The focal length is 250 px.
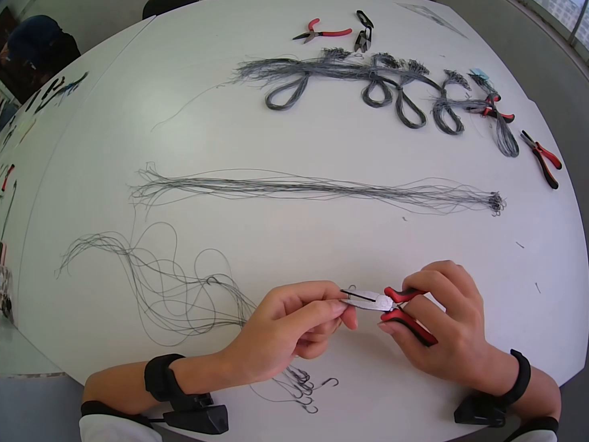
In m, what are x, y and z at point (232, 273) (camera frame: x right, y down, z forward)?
(-0.065, 0.054, 0.247)

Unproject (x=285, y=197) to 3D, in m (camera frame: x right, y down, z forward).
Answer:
(-0.010, -0.026, 0.272)

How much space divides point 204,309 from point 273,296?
4.03 inches

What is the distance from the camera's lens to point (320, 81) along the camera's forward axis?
33.6cm

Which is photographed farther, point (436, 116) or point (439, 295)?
point (436, 116)

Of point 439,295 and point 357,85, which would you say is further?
point 357,85

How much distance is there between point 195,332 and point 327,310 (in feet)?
0.51

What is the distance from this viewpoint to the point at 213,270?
0.25 metres

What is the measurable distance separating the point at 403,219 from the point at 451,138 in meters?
0.16

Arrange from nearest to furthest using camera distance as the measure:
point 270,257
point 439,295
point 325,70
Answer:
point 439,295 < point 270,257 < point 325,70

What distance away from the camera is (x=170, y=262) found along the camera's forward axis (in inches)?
10.23

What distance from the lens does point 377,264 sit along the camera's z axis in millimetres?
242

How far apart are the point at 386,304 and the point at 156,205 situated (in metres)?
0.29

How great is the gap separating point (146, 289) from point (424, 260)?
326 mm

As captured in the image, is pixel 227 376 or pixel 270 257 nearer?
pixel 227 376

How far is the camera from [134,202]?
288 millimetres

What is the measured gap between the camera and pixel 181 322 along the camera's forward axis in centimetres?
23.5

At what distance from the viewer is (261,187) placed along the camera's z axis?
280mm

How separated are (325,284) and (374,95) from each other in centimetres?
28.5

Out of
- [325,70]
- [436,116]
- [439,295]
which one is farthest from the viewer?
[325,70]

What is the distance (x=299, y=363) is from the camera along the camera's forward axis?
0.21 m

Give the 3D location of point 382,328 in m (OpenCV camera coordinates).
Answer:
(0.068, 0.083, 0.169)

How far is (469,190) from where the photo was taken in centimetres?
26.0
